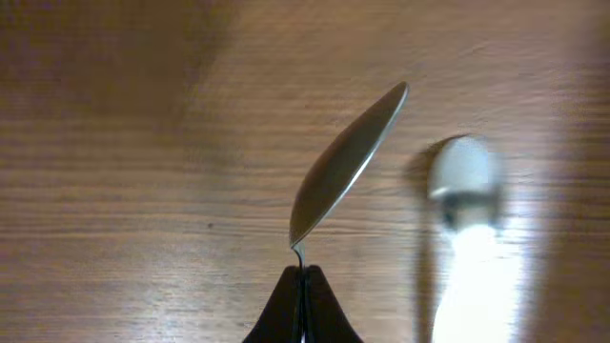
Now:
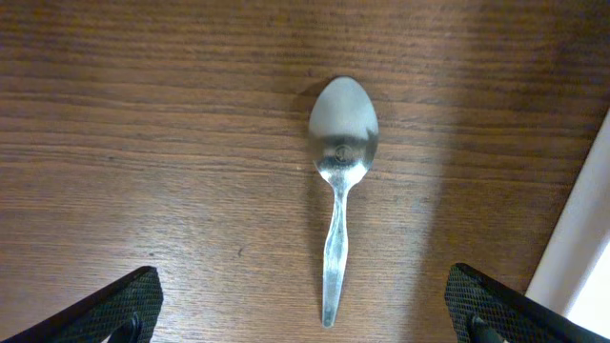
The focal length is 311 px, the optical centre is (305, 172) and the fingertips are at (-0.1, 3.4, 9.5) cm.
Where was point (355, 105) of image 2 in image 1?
[478, 163]
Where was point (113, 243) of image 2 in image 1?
[199, 314]
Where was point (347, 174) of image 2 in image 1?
[473, 231]
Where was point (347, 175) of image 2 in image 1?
[473, 232]
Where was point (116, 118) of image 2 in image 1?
[222, 184]
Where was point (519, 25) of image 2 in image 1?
out of view
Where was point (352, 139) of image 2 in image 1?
[479, 196]
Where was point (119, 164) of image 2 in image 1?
[218, 230]
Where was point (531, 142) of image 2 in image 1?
out of view
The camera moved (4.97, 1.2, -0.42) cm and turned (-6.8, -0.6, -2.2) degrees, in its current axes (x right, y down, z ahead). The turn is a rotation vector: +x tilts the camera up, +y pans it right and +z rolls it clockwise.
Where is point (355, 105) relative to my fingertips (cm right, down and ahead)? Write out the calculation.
Same point in image 1: (478, 163)
Lens distortion: small
Corrected for the turn = (478, 163) rotated by (6.8, 0.6, 2.2) degrees = (485, 132)
Parallax in x = 485 − 355 = 130 px
Pixels from centre = 485 − 305 = 180 px
Depth = (focal length × move right − pixels from centre × move ahead) / parallax = (311 × 4.97 − 180 × (-0.42)) / 130 = (1545.67 − (-75.6)) / 130 = 1621.27 / 130 = 12.5 cm
Right of the camera = (x − centre x) × depth / focal length = (355 − 305) × 12.5 / 311 = 2.0 cm
Down from the camera = (y − centre y) × depth / focal length = (105 − 172) × 12.5 / 311 = -2.7 cm
From the fingertips = (right, down, depth) − fingertips = (2.0, -2.7, 12.5) − (-0.1, 3.4, 9.5) = (2.1, -6.1, 3.0) cm
If I closed now, would that point be between the fingertips? no
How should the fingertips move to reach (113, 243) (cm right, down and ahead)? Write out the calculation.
Same point in image 1: (199, 314)
Lens distortion: small
Corrected for the turn = (199, 314) rotated by (6.8, 0.6, 2.2) degrees = (203, 267)
Parallax in x = 203 − 113 = 90 px
Pixels from centre = 203 − 305 = -102 px
Depth = (focal length × move right − pixels from centre × move ahead) / parallax = (311 × 4.97 − (-102) × (-0.42)) / 90 = (1545.67 − 42.84) / 90 = 1502.83 / 90 = 16.7 cm
Right of the camera = (x − centre x) × depth / focal length = (113 − 305) × 16.7 / 311 = -10.3 cm
Down from the camera = (y − centre y) × depth / focal length = (243 − 172) × 16.7 / 311 = 3.8 cm
From the fingertips = (right, down, depth) − fingertips = (-10.3, 3.8, 16.7) − (-0.1, 3.4, 9.5) = (-10.2, 0.4, 7.2) cm
If I closed now, would that point be between the fingertips? no
